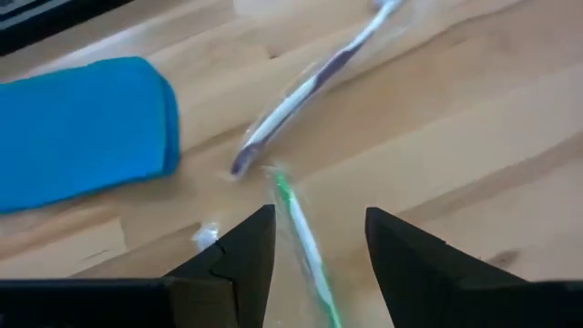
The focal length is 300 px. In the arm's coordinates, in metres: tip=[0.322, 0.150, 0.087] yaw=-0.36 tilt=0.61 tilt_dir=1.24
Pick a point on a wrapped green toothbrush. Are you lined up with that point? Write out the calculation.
Wrapped green toothbrush: pixel (301, 231)
Spot straight below the gripper: (313, 229)
Offset right in the image ≈ -0.008 m
Offset up in the image ≈ -0.002 m
Image right, in the arm's axes = (cos(yaw), sin(yaw)) = (cos(-0.36), sin(-0.36)) = (0.936, -0.352)
Image up, in the arm's axes = (-sin(yaw), cos(yaw)) = (0.352, 0.936)
Move = offset right · image right + offset up · image up = -0.008 · (0.936, -0.352) + (-0.002) · (0.352, 0.936) = (-0.008, 0.001) m
Goal = tip + move = (0.322, 0.150) + (-0.008, 0.001) = (0.314, 0.151) m
Length of the move = √((-0.008)² + 0.001²) = 0.008 m
Lined up (within 0.02 m)? 0.008 < 0.02, so yes
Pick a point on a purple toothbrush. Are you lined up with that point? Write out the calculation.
Purple toothbrush: pixel (305, 91)
Spot straight below the gripper: (313, 229)
Offset right in the image ≈ -0.004 m
Offset up in the image ≈ 0.088 m
Image right, in the arm's axes = (cos(yaw), sin(yaw)) = (cos(-0.36), sin(-0.36)) = (0.936, -0.352)
Image up, in the arm's axes = (-sin(yaw), cos(yaw)) = (0.352, 0.936)
Move = offset right · image right + offset up · image up = -0.004 · (0.936, -0.352) + 0.088 · (0.352, 0.936) = (0.027, 0.084) m
Goal = tip + move = (0.322, 0.150) + (0.027, 0.084) = (0.349, 0.234) m
Length of the move = √(0.027² + 0.084²) = 0.088 m
Lined up (within 0.02 m)? 0.088 ≥ 0.02, so no
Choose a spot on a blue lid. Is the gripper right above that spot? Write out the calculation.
Blue lid: pixel (82, 128)
Spot straight below the gripper: (313, 229)
Offset right in the image ≈ -0.161 m
Offset up in the image ≈ 0.071 m
Image right, in the arm's axes = (cos(yaw), sin(yaw)) = (cos(-0.36), sin(-0.36)) = (0.936, -0.352)
Image up, in the arm's axes = (-sin(yaw), cos(yaw)) = (0.352, 0.936)
Move = offset right · image right + offset up · image up = -0.161 · (0.936, -0.352) + 0.071 · (0.352, 0.936) = (-0.126, 0.123) m
Goal = tip + move = (0.322, 0.150) + (-0.126, 0.123) = (0.196, 0.273) m
Length of the move = √((-0.126)² + 0.123²) = 0.176 m
Lined up (within 0.02 m)? 0.176 ≥ 0.02, so no
